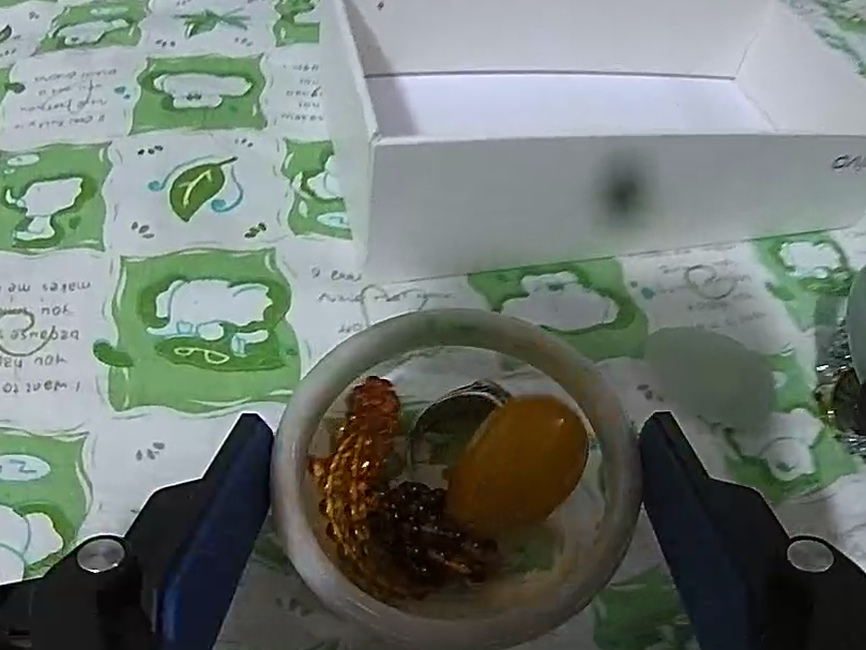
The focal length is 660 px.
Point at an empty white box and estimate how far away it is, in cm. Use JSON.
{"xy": [509, 191], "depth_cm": 15.4}
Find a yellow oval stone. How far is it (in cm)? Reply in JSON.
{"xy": [519, 460], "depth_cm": 11.5}
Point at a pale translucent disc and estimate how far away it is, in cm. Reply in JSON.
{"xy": [708, 374], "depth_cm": 16.4}
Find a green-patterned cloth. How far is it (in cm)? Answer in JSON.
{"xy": [28, 191], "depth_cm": 16.2}
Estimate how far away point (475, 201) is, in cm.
15.3
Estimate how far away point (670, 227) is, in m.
0.183
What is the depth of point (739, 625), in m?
0.065
